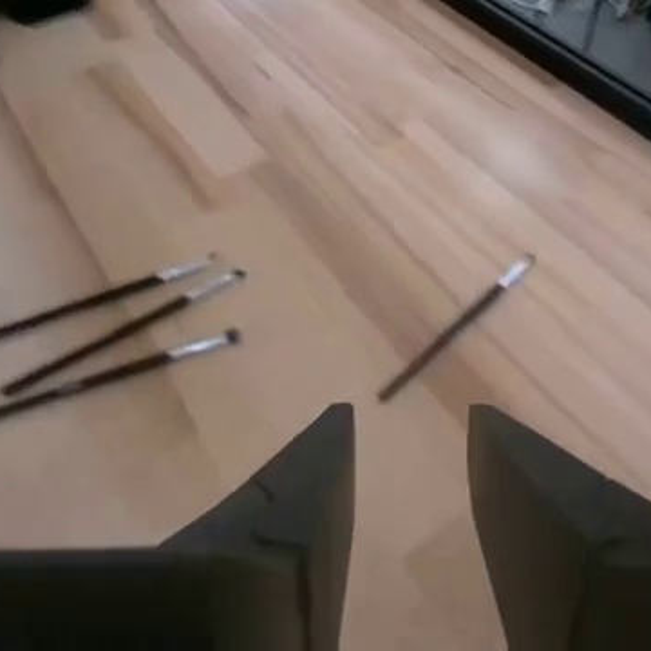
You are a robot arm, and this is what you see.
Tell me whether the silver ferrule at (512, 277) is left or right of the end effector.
right
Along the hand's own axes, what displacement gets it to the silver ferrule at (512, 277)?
right by 8.0 centimeters, down by 4.0 centimeters and forward by 24.6 centimeters
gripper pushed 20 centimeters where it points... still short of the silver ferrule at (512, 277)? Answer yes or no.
yes
